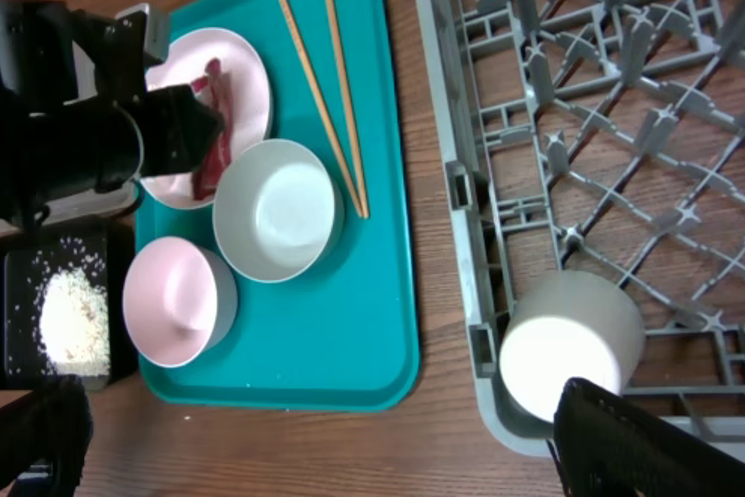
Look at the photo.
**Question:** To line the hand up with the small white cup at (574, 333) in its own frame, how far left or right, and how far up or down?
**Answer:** The sideways and vertical offset from the gripper's axis to the small white cup at (574, 333) is 4.8 in to the right and 3.0 in down.

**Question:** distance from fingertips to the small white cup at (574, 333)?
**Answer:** The distance separating the small white cup at (574, 333) from the fingertips is 7.4 in.

